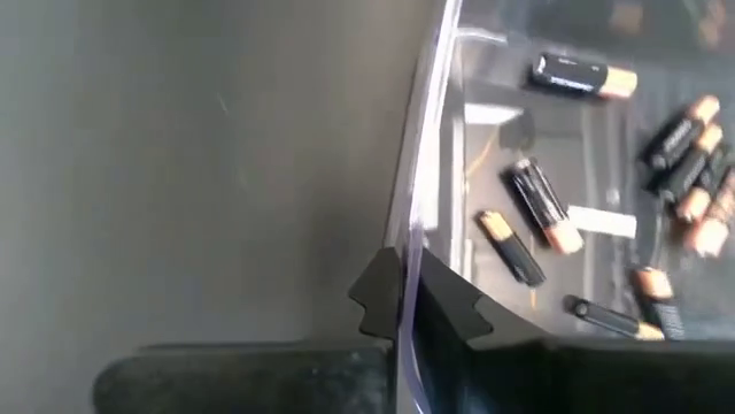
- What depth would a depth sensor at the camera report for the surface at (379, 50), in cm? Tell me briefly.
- Roughly 18.8 cm from the viewpoint.
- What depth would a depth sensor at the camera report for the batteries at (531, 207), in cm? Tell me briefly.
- Roughly 18.3 cm from the viewpoint.
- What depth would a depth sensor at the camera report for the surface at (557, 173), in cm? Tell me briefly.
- Roughly 19.0 cm from the viewpoint.
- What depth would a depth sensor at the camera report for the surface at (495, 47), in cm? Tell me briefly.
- Roughly 19.1 cm from the viewpoint.
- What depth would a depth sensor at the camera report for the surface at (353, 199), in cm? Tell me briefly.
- Roughly 18.6 cm from the viewpoint.
